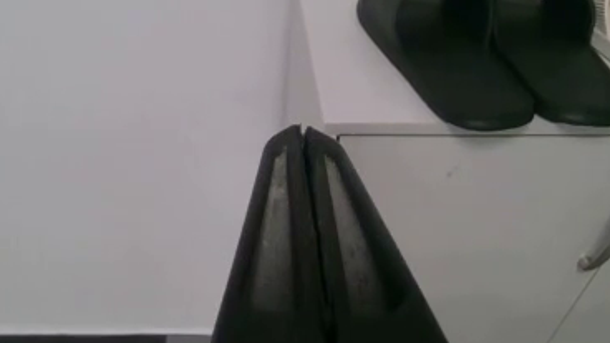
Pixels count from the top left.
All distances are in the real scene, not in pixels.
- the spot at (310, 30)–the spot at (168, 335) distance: 28.3 inches
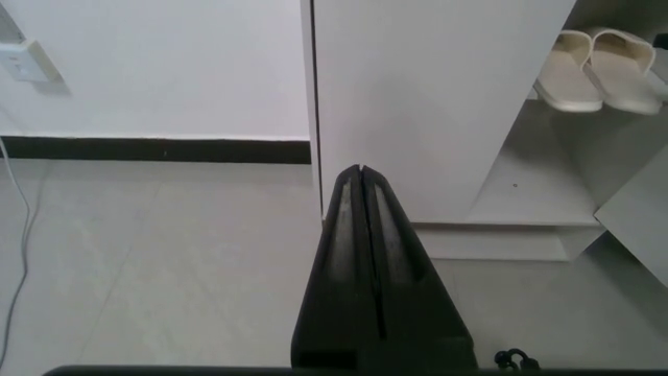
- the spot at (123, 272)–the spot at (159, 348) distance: 7.1 inches
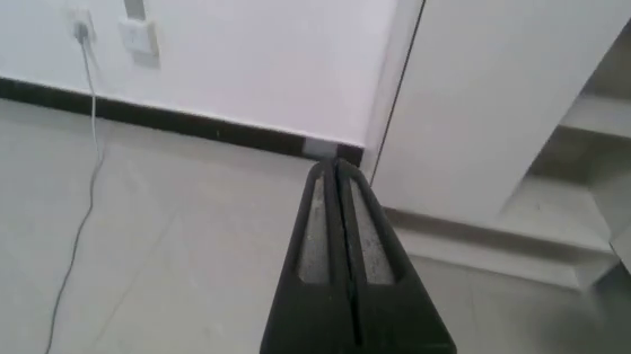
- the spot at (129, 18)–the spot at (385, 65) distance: 23.2 inches
